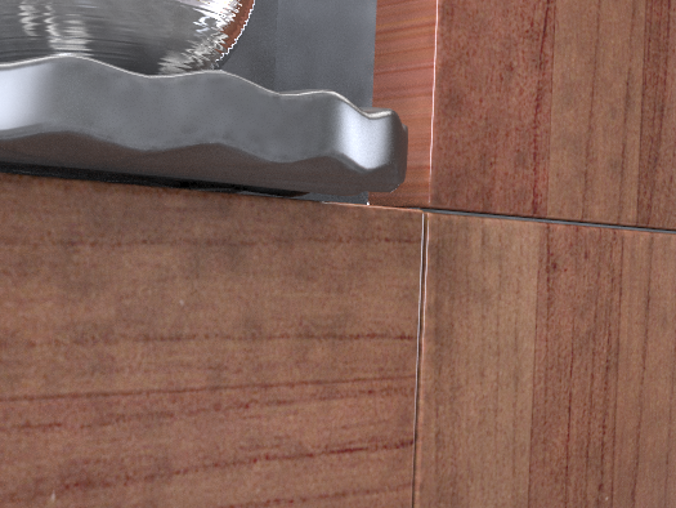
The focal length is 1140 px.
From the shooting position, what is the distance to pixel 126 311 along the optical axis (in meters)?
0.40

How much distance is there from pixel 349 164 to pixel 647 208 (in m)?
0.32

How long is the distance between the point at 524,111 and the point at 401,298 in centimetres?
12

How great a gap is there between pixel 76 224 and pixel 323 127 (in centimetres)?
11

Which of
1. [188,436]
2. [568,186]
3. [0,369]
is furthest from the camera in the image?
[568,186]

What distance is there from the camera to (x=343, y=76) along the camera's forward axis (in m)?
0.55

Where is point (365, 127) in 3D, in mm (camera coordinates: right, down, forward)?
(8, -37, 338)

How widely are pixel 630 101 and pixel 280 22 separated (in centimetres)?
19

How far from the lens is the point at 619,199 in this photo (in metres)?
0.59

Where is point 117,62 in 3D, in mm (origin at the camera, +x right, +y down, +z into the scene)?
(-67, -58, 352)

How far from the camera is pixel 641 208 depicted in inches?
23.9

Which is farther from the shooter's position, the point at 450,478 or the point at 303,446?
the point at 450,478

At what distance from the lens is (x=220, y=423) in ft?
1.41

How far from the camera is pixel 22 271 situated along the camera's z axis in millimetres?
377

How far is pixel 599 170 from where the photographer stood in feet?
1.90

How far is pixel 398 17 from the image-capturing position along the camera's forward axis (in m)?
0.52

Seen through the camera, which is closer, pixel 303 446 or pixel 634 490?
pixel 303 446

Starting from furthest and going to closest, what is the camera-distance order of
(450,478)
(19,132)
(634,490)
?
(634,490)
(450,478)
(19,132)

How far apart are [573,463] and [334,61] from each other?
0.77ft

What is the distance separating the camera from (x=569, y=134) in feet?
1.85

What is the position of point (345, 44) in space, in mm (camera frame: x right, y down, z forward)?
(4, -100, 548)

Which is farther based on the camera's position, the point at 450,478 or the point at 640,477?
the point at 640,477

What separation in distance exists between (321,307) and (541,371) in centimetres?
15
